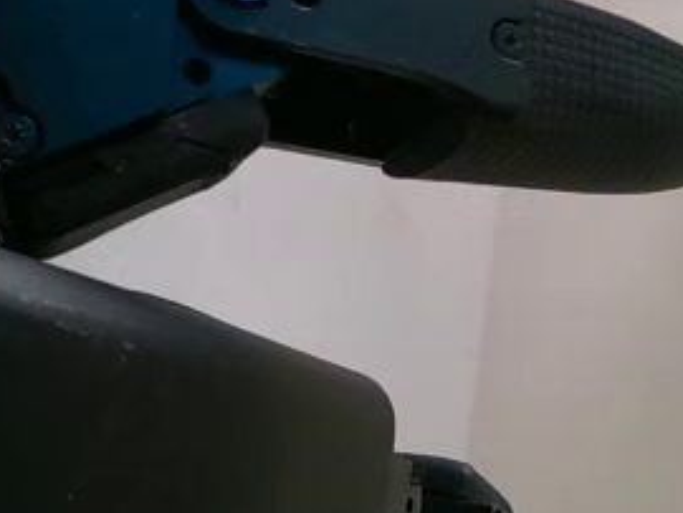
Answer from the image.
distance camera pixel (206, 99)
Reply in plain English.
That's 3.5 inches.
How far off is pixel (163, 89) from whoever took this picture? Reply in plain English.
I'd say 3.4 inches.
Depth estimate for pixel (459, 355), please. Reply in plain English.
Pixel (459, 355) sits about 23.9 inches away.
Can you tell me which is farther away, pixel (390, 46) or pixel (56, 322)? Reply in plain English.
Pixel (390, 46), it's more distant.
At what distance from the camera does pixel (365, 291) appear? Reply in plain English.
The depth is 18.7 inches.
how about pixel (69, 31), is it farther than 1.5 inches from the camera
yes
